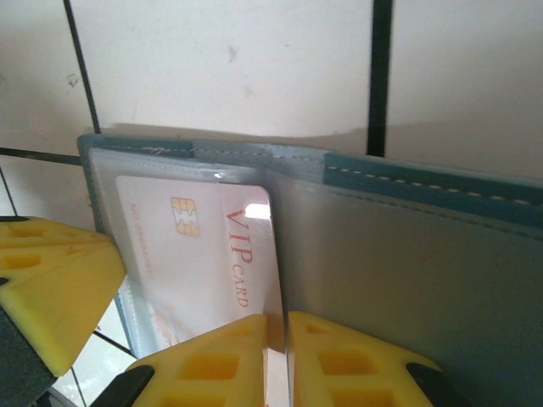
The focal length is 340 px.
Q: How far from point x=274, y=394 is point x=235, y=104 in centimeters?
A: 9.3 centimeters
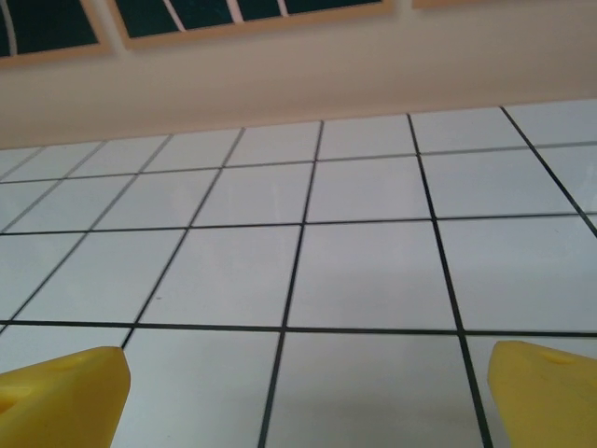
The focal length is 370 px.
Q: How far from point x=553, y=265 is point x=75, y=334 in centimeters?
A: 31.0 centimeters
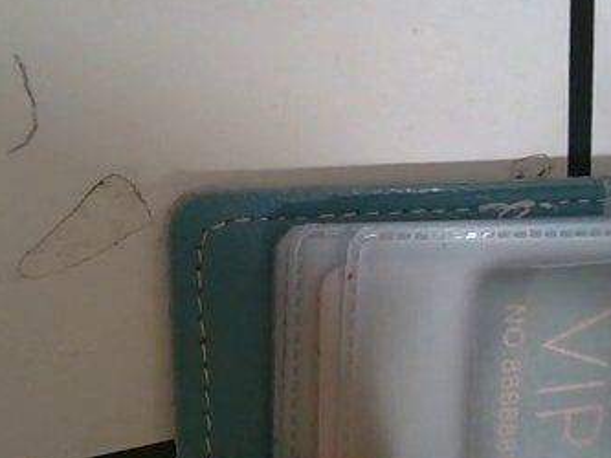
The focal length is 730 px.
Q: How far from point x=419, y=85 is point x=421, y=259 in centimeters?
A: 2.2 centimeters
